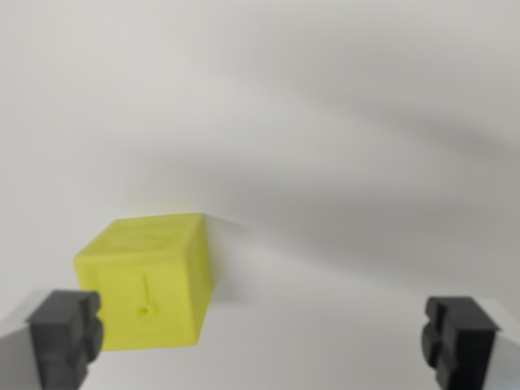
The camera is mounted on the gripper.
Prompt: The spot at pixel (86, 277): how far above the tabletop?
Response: 5.0 centimetres

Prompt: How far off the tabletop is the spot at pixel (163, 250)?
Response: 4.9 centimetres

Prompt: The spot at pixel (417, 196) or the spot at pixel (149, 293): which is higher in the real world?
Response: The spot at pixel (149, 293)

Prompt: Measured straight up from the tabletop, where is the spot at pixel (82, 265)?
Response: 5.0 centimetres

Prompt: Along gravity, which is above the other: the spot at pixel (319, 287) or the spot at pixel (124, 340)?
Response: The spot at pixel (124, 340)

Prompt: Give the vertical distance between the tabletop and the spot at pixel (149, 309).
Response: 5.0 centimetres

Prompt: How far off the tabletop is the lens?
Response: 23.6 centimetres

